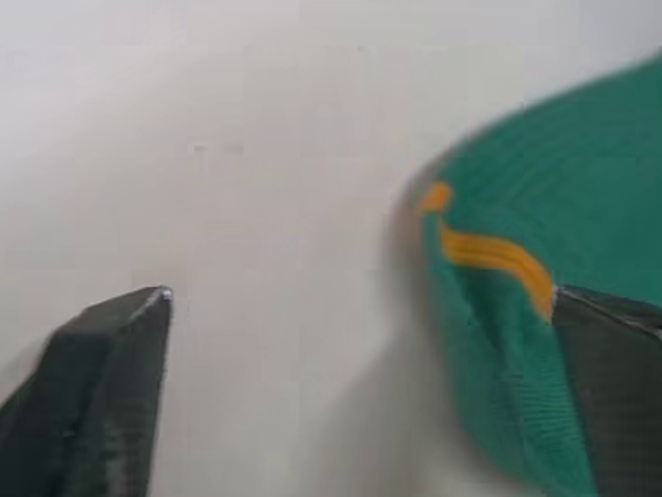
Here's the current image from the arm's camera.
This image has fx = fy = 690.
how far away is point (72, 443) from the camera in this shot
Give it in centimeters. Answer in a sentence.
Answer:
It's about 6.2 centimetres away.
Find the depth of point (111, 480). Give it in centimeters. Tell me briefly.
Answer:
6.9 centimetres, roughly.
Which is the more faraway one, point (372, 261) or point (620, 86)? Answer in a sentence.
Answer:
The more distant is point (620, 86).
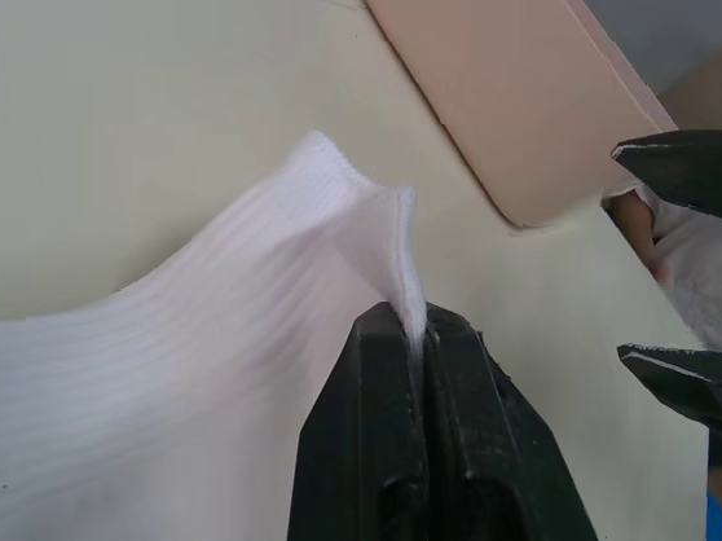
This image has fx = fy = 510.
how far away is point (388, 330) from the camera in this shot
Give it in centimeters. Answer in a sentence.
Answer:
It's about 7.5 centimetres away.
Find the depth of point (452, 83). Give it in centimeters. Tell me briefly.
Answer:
33.2 centimetres, roughly.
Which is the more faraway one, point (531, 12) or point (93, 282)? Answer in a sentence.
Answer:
The more distant is point (531, 12).
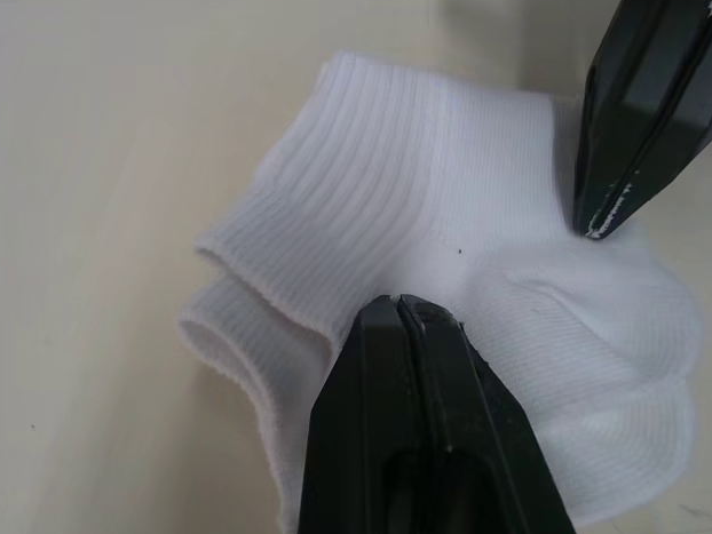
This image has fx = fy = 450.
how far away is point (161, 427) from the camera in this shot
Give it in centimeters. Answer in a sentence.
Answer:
It's about 11.2 centimetres away.
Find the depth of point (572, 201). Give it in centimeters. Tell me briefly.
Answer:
11.1 centimetres, roughly.
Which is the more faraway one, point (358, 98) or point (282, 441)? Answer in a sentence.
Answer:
The more distant is point (358, 98).
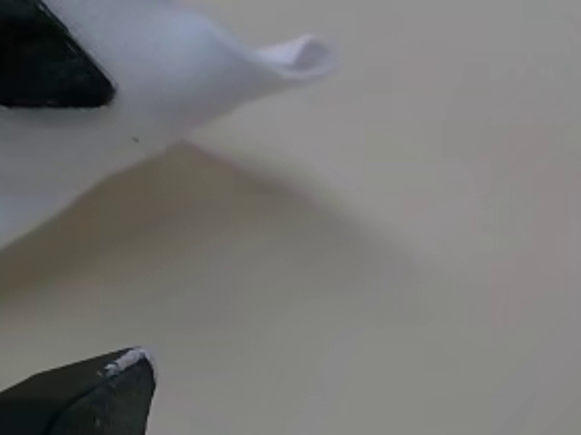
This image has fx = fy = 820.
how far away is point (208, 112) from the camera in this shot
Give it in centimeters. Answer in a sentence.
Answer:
It's about 17.5 centimetres away.
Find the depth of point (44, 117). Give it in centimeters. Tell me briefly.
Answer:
16.6 centimetres, roughly.
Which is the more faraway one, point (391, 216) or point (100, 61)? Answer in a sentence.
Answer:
The more distant is point (391, 216).
